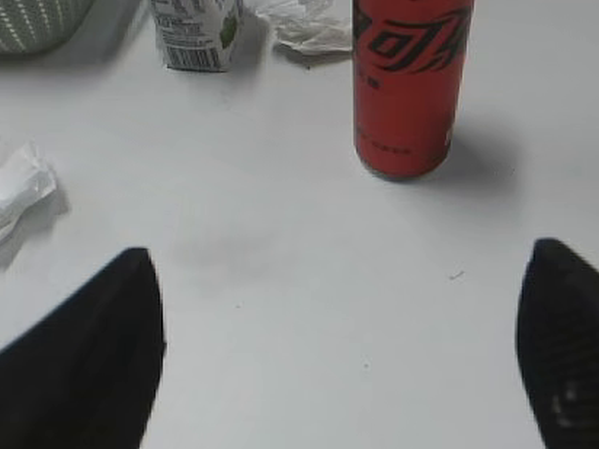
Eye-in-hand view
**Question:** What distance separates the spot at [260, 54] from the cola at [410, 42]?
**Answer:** ~17.2cm

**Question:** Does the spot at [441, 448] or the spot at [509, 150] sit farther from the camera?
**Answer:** the spot at [509, 150]

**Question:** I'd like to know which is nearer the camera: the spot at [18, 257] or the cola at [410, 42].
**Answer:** the cola at [410, 42]

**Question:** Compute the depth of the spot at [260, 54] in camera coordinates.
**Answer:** ~46.1cm

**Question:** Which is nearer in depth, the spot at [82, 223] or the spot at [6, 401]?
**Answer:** the spot at [6, 401]

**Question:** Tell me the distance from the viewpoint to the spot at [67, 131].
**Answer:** ~43.6cm

